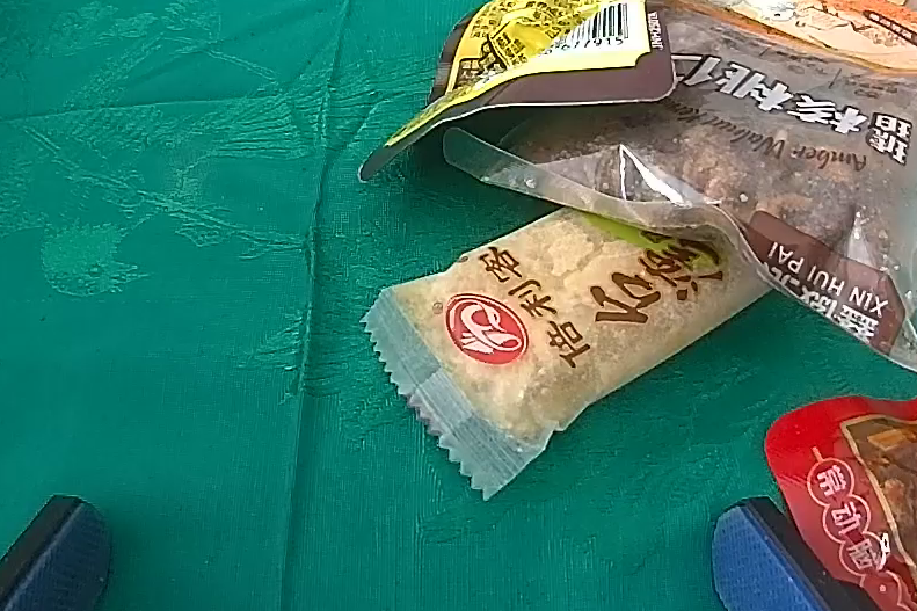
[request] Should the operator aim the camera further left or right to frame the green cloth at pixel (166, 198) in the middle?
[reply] left
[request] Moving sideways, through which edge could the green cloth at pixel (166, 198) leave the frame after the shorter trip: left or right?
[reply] left
